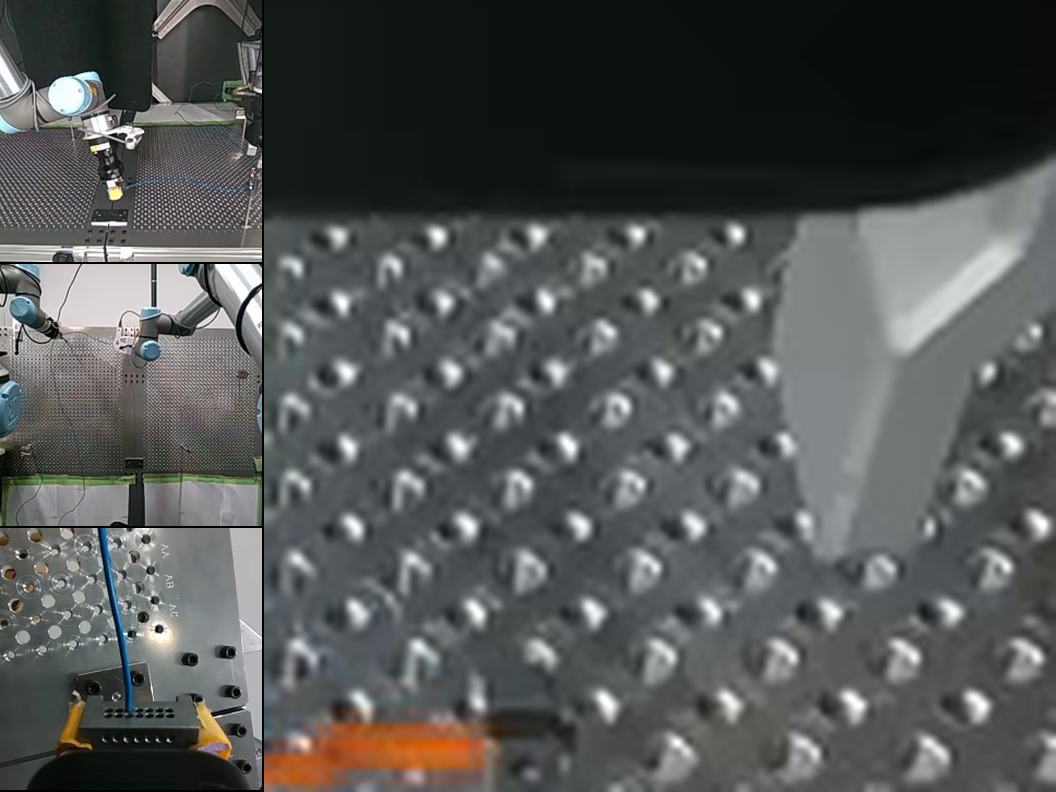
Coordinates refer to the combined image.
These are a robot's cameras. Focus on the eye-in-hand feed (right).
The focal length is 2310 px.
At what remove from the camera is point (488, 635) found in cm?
39.0

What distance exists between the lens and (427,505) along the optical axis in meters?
0.410

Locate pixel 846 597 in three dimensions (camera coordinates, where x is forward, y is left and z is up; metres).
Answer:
(0.406, -0.031, -0.034)

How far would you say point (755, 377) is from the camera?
1.469ft

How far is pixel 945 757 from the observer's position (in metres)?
0.386

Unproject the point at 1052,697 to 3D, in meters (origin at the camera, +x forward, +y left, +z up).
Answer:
(0.397, -0.063, -0.049)

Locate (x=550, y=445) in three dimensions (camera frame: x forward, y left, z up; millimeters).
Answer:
(426, 20, -9)

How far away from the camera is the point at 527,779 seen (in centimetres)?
17.5

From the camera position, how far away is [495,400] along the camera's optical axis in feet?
1.418

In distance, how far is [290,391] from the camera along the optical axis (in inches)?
16.77

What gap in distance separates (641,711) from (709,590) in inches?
1.19

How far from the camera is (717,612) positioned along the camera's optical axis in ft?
1.317

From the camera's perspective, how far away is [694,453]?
1.403 ft
